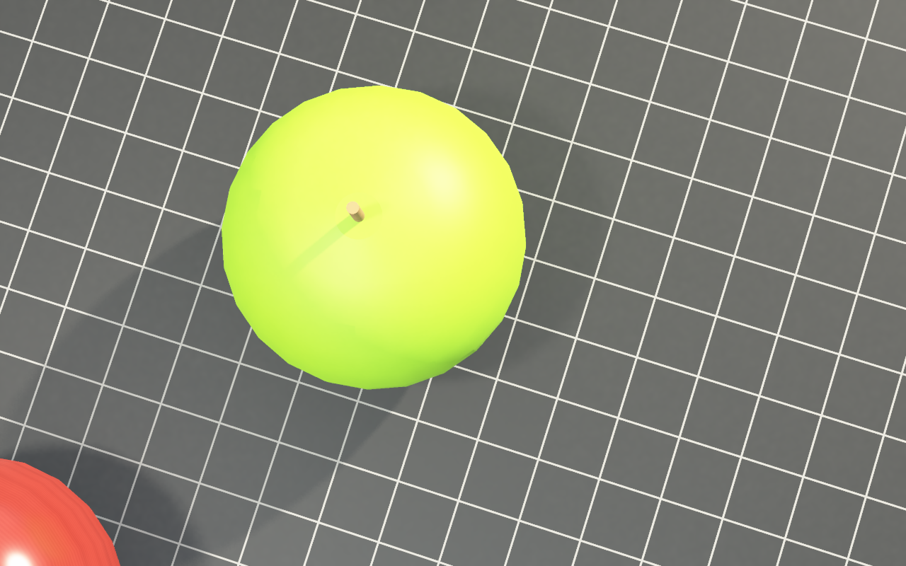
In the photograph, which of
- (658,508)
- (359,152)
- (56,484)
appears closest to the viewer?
(359,152)

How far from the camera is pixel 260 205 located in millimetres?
302

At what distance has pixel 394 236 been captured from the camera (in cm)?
29.5

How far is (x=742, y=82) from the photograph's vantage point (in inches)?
14.01

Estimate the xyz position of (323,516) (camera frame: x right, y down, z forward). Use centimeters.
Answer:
(-3.0, 5.5, 35.0)

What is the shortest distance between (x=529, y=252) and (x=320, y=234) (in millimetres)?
73

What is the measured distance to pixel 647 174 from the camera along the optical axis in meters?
0.355

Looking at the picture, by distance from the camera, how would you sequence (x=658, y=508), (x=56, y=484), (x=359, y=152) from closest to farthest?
(x=359, y=152)
(x=56, y=484)
(x=658, y=508)

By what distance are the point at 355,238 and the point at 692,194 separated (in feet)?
0.319

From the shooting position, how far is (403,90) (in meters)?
0.316

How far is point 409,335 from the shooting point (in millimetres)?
301

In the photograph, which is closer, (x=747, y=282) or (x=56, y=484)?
(x=56, y=484)

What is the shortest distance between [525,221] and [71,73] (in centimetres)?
11.8

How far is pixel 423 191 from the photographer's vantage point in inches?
11.68

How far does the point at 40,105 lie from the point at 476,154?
12.2 cm

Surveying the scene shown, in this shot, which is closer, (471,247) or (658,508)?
(471,247)

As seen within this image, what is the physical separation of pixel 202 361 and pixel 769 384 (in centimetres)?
13.5

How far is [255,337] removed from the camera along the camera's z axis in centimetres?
35.5

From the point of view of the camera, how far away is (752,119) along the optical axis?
0.355m

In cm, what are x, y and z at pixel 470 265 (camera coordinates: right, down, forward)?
(0.4, -0.4, 30.1)

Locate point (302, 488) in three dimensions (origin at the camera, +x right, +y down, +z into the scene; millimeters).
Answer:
(-36, 49, 351)
